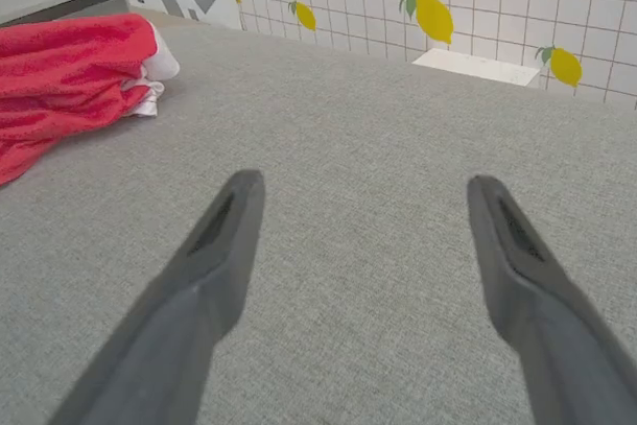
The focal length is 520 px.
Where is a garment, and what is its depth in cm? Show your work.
Location: (40, 84)
Edge pixels: (19, 25), (72, 136)
Size in the image = √((72 - 19)² + (136 - 25)²) = 123 px
True size ≈ 8.4 cm
Distance = focal length × true size / size in the image = 520 × 8.4 / 123 = 35.5 cm
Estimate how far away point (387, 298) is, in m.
0.233
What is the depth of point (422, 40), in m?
1.016
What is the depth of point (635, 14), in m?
0.762
